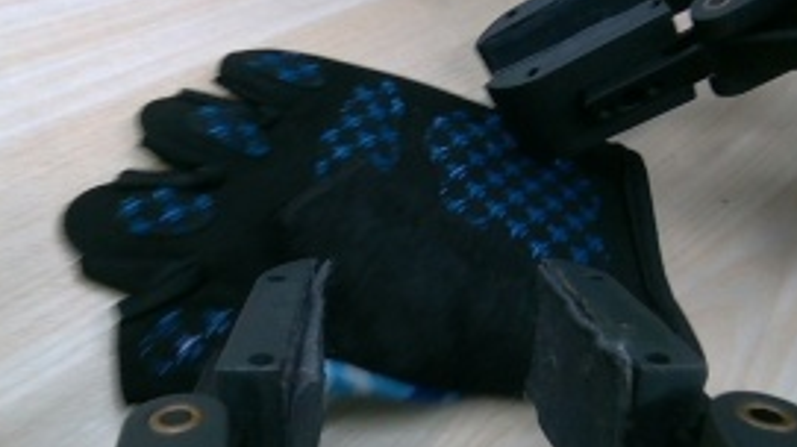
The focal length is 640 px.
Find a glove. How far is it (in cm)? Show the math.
Position in the image: (345, 169)
Endpoints: (66, 229), (651, 215)
Size in pixels = √((651 − 66)² + (229 − 215)²) = 585 px
Physical size ≈ 13.2 cm
Depth = focal length × physical size / size in pixels = 640 × 13.2 / 585 = 14.4 cm
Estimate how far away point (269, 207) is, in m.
0.133
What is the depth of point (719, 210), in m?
0.173
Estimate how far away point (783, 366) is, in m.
0.150
